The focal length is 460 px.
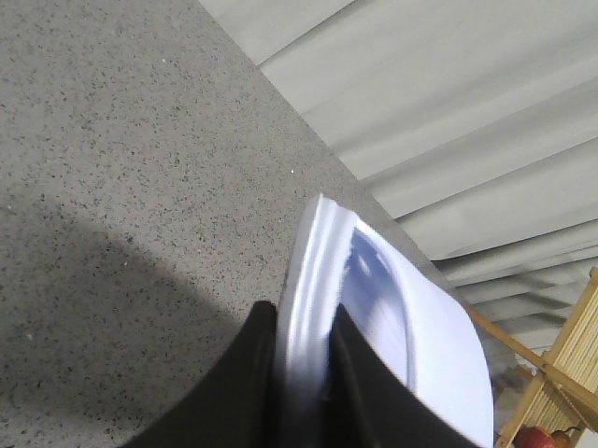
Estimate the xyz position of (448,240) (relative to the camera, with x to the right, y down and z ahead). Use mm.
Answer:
(278, 65, 860)

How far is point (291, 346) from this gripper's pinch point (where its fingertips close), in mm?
22

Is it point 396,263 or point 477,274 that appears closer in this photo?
point 396,263

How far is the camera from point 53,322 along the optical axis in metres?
0.254

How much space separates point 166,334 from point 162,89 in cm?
20.4

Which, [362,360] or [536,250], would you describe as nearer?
[362,360]

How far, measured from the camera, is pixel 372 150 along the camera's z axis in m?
0.666

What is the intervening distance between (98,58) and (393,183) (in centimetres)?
50.8

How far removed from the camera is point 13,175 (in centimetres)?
26.1

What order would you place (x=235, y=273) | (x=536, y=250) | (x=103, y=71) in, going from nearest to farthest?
(x=103, y=71)
(x=235, y=273)
(x=536, y=250)

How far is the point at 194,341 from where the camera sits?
13.15 inches

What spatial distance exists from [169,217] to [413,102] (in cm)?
39.2

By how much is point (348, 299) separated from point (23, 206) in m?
0.201

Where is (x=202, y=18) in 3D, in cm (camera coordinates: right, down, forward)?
(-10.1, -19.5, 48.2)

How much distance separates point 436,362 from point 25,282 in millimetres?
220

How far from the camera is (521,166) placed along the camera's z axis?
2.251ft

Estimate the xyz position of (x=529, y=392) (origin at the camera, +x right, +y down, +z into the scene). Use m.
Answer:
(0.398, 0.325, 0.806)

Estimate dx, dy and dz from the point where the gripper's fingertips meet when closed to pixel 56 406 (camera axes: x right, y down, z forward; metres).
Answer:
(-0.126, 0.072, 0.126)

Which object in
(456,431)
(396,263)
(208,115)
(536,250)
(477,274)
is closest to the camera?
(456,431)

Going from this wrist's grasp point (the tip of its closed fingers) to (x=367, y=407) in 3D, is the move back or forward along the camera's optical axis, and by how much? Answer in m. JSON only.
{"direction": "back", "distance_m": 0.045}

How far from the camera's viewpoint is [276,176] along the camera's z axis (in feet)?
1.665

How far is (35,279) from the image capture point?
0.831 ft

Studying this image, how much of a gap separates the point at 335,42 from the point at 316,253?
1.513 ft

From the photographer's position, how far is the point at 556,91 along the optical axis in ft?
1.885

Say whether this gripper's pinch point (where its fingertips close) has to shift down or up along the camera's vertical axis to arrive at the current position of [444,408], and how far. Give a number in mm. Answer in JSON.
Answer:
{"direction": "down", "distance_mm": 22}

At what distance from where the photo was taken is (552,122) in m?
0.633

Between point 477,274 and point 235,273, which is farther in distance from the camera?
point 477,274
